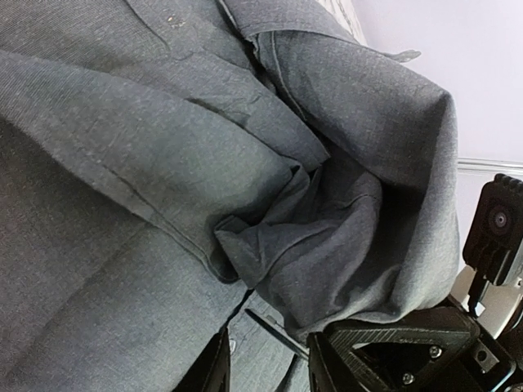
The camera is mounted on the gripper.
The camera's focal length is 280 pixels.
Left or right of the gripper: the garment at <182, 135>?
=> Left
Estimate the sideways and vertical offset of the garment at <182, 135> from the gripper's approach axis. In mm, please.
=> 35 mm left, 67 mm up
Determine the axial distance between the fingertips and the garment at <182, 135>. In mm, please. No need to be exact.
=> 46 mm
